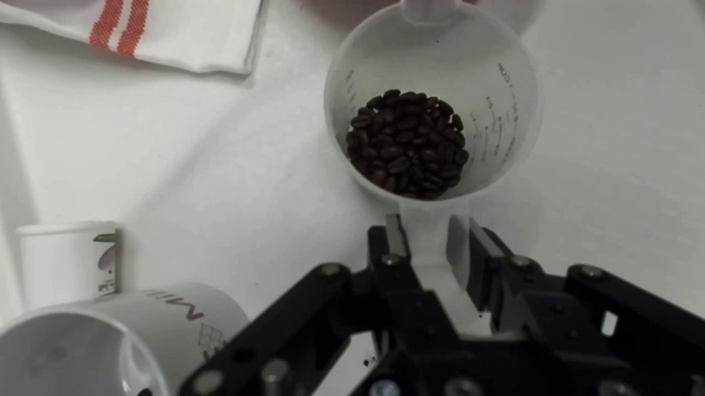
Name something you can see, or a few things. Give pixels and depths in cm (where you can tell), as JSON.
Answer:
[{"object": "striped towel", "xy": [187, 27], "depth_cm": 25.3}, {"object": "clear jug", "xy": [435, 60]}]

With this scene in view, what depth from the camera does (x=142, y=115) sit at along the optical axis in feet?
0.845

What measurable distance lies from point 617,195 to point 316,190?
0.174 m

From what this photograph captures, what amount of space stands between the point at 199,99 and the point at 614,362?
0.250 metres

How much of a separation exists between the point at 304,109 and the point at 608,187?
0.184 m

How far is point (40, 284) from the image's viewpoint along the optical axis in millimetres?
207

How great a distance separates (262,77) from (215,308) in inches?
5.61

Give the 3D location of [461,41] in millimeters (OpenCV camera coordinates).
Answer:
(47, -66, 171)

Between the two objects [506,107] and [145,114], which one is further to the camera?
[145,114]

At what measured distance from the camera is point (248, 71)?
25.4cm

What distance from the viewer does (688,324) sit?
0.100 m

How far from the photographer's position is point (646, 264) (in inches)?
8.81

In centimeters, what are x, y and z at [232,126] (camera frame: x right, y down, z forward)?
(-7.5, -4.5, 25.3)

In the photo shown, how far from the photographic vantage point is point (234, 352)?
0.090 meters

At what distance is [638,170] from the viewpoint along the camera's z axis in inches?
9.15

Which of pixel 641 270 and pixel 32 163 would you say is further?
pixel 32 163

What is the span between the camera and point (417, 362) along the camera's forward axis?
0.081 meters

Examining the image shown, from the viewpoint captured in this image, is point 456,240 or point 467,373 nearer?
point 467,373
